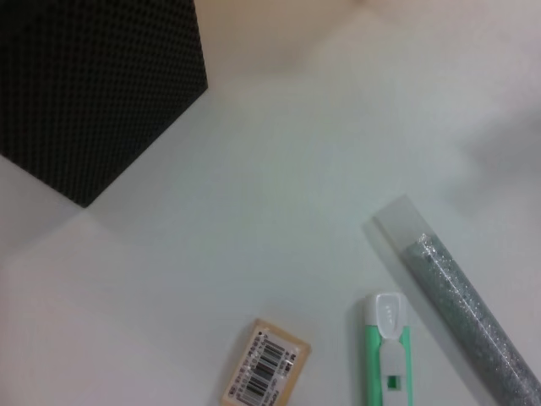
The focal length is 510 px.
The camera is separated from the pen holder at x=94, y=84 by 15 cm.
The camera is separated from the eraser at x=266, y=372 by 18 cm.
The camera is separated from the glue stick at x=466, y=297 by 19 cm.
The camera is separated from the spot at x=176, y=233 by 20 cm.
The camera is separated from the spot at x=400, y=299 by 20 cm.
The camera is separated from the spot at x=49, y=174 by 16 cm.
